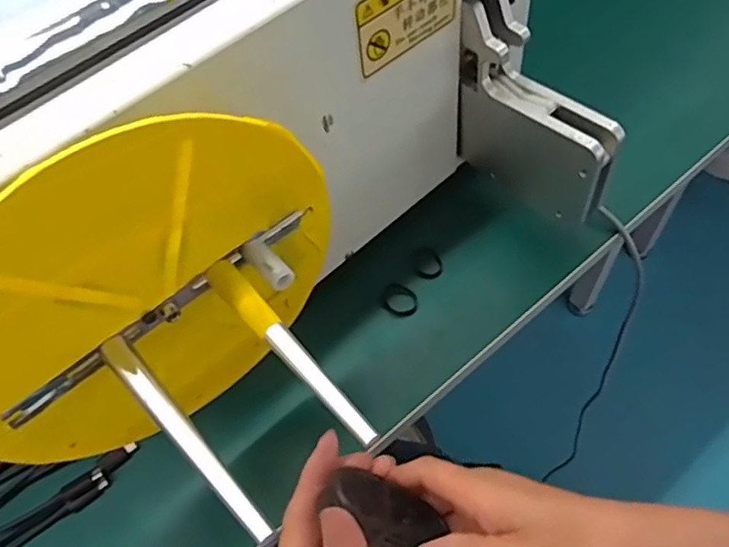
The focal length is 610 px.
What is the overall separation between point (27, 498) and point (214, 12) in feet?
1.102

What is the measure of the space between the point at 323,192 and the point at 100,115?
0.359 ft

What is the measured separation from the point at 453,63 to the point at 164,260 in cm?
25.1

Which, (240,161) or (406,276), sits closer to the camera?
(240,161)

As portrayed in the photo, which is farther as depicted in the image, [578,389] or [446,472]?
[578,389]

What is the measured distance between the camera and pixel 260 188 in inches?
11.62

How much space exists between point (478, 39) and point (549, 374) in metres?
1.072

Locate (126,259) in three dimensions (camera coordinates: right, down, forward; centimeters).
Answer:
(-10.1, -0.5, 26.5)

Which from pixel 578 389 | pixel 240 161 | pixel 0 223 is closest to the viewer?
pixel 0 223

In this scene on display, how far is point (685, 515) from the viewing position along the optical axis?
0.277m

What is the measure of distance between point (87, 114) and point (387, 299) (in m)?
0.257

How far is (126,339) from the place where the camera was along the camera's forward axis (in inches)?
11.63

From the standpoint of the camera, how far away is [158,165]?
248 millimetres

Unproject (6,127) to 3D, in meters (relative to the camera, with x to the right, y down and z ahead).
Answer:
(-0.149, -0.060, 0.266)

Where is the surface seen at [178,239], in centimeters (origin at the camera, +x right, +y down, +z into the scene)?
(-8.3, -1.5, 28.0)

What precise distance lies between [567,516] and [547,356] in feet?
3.599

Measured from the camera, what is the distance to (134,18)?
0.935ft

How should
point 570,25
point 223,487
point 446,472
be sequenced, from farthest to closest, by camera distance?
point 570,25 > point 446,472 > point 223,487

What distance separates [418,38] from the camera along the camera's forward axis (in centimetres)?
38.0

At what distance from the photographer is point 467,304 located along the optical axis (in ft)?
1.541

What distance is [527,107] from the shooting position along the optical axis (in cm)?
41.2

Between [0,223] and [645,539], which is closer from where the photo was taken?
[0,223]

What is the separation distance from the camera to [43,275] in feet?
0.797
